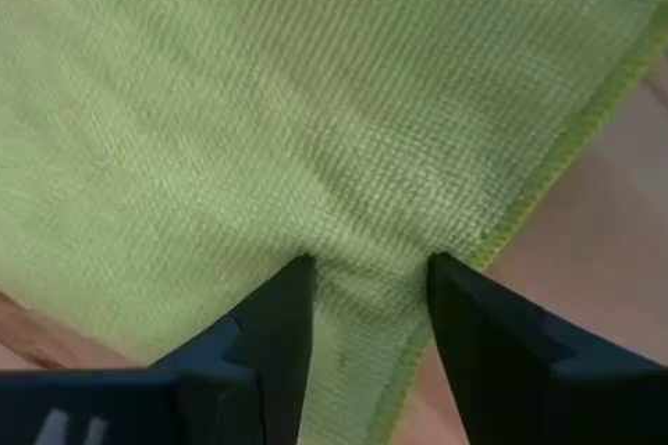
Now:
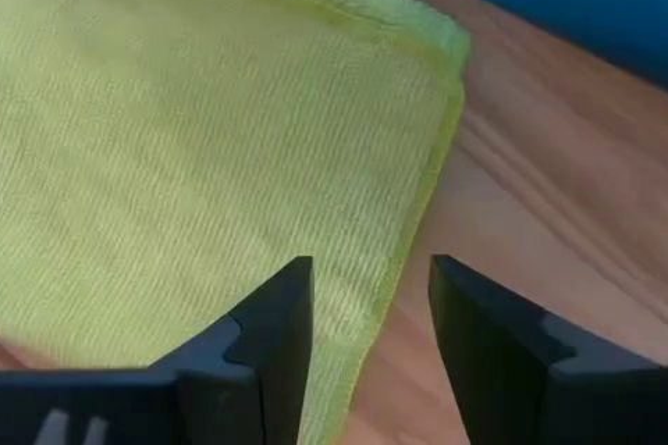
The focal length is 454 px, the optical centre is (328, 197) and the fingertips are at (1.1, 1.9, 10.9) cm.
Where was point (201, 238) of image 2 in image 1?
[234, 168]
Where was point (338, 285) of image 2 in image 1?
[413, 252]
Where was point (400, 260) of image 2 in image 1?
[508, 228]
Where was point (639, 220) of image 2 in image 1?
out of view
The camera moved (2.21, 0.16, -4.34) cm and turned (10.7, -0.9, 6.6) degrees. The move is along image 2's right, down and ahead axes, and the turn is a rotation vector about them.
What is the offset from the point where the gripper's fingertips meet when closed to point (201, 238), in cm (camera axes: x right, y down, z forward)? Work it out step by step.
Same point in image 1: (234, 168)
Lens distortion: small
Corrected for the turn = (234, 168) rotated by (-10.7, 0.9, -6.6) degrees = (243, 264)
Parallax in x = 243 - 201 = 42 px
Pixels from centre = 243 - 328 = -85 px
Depth = (focal length * move right - pixels from centre * move ahead) / parallax = (454 * 2.21 - (-85) * (-4.34)) / 42 = (1003.34 - 368.9) / 42 = 634.44 / 42 = 15.1 cm
Right of the camera = (x - centre x) * depth / focal length = (201 - 328) * 15.1 / 454 = -4.2 cm
Down from the camera = (y - centre y) * depth / focal length = (238 - 197) * 15.1 / 454 = 1.4 cm
From the fingertips = (right, down, depth) - fingertips = (-4.2, 1.4, 15.1) - (1.1, 1.9, 10.9) = (-5.3, -0.5, 4.2) cm
Between the fingers? no
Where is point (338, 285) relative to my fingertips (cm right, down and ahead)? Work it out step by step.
Same point in image 1: (413, 252)
Lens distortion: small
Corrected for the turn = (413, 252) rotated by (-10.7, 0.9, -6.6) degrees = (435, 330)
Parallax in x = 435 - 338 = 97 px
Pixels from centre = 435 - 328 = 107 px
Depth = (focal length * move right - pixels from centre * move ahead) / parallax = (454 * 2.21 - 107 * (-4.34)) / 97 = (1003.34 - (-464.38)) / 97 = 1467.72 / 97 = 15.1 cm
Right of the camera = (x - centre x) * depth / focal length = (338 - 328) * 15.1 / 454 = 0.3 cm
Down from the camera = (y - centre y) * depth / focal length = (285 - 197) * 15.1 / 454 = 2.9 cm
From the fingertips = (right, down, depth) - fingertips = (0.3, 2.9, 15.1) - (1.1, 1.9, 10.9) = (-0.8, 1.0, 4.2) cm
Between the fingers? no
